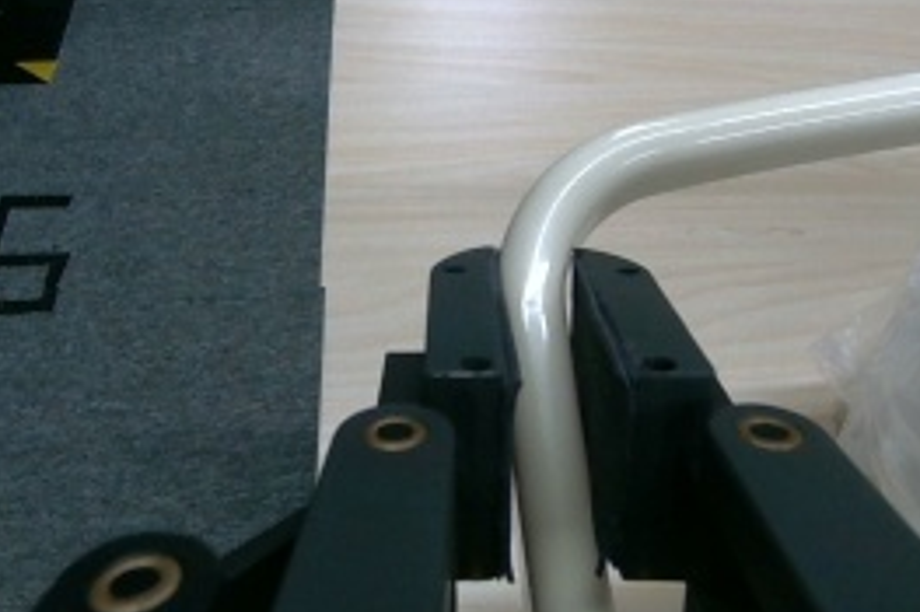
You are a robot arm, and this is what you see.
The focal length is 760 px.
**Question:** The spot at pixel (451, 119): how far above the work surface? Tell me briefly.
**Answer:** Relative to the work surface, the height of the spot at pixel (451, 119) is 0.0 cm.

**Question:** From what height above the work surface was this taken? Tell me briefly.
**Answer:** The lens's height over the work surface is 26.3 cm.

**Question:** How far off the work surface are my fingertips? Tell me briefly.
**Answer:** To bring its tips level with the work surface, the hand must descend 16.4 cm.

